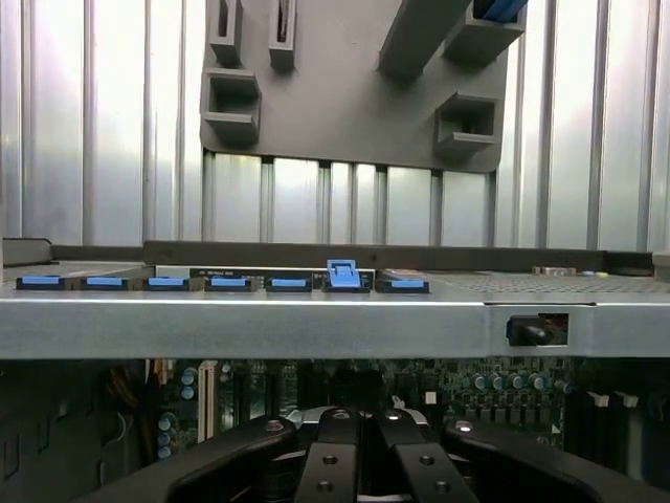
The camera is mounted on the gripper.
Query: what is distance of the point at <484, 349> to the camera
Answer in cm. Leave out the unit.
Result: 12.4
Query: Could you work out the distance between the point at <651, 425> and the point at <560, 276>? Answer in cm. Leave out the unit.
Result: 13.2
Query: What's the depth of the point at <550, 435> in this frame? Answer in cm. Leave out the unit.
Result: 28.4
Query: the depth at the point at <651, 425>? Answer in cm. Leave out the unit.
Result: 27.4
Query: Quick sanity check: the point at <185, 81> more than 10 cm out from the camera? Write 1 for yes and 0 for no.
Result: 1
